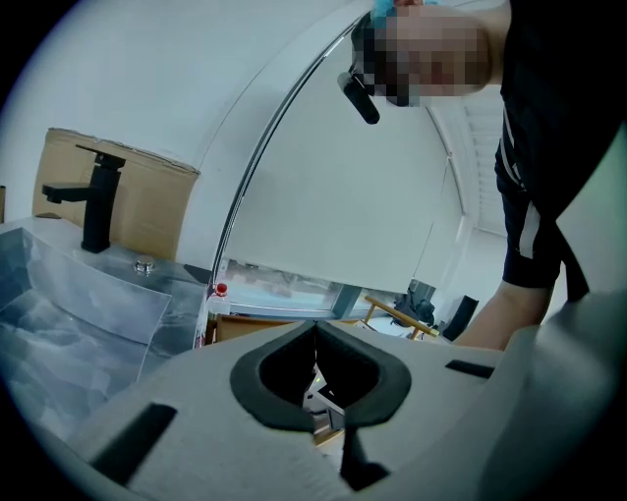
- camera depth of the surface at x=433, y=297: 230.2 centimetres
- camera range gap the surface at x=259, y=274 over the surface at x=199, y=296: 63.3 centimetres
- distance from the surface at x=259, y=274 to the surface at x=342, y=195: 63.3 centimetres
- camera range to the surface at x=238, y=193: 49.1 centimetres
- depth of the surface at x=400, y=175: 90.9 centimetres
- distance the surface at x=238, y=193 to the surface at x=302, y=249: 35.6 centimetres
